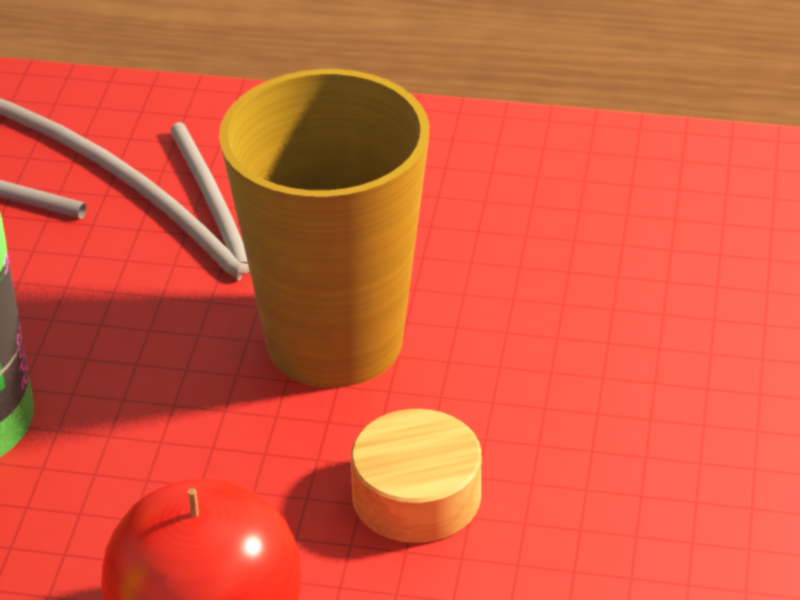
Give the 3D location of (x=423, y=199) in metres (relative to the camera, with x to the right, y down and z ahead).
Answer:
(0.009, -0.040, 0.876)

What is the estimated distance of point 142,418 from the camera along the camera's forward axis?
0.79 m

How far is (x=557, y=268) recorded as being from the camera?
844mm

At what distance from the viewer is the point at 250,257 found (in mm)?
769

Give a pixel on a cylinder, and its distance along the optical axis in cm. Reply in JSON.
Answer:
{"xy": [416, 475], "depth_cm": 73.3}

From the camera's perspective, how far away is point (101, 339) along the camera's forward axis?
0.82 meters

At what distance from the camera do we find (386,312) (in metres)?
0.78

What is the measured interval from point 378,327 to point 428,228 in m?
0.09

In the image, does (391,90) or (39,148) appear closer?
(391,90)

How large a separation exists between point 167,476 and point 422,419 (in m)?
0.09

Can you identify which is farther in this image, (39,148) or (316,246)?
(39,148)

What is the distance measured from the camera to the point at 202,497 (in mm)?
679

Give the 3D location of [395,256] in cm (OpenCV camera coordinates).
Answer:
(-0.2, -1.5, 76.1)

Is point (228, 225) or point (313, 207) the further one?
point (228, 225)

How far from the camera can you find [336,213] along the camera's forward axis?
28.76 inches

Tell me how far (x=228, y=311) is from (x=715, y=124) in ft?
0.73

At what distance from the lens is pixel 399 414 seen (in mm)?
755

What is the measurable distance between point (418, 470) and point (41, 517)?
5.12 inches
